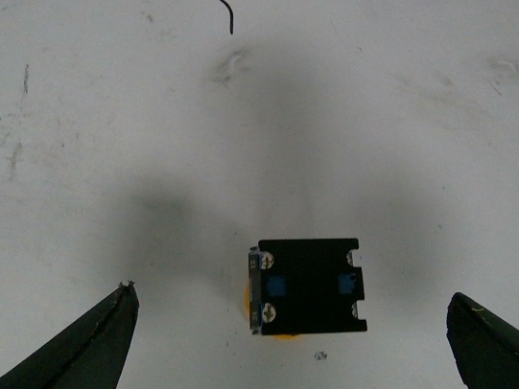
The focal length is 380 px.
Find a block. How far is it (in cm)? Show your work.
Pixel: (308, 287)
Edges: (305, 238), (307, 333)
Size in pixels = √((307 − 305)² + (333 − 238)²) = 95 px
Real size ≈ 2.9 cm
Depth = focal length × real size ÷ size in pixels = 380 × 2.9 ÷ 95 = 11.6 cm
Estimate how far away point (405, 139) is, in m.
0.22
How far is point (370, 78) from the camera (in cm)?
23.1
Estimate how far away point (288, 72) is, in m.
0.23
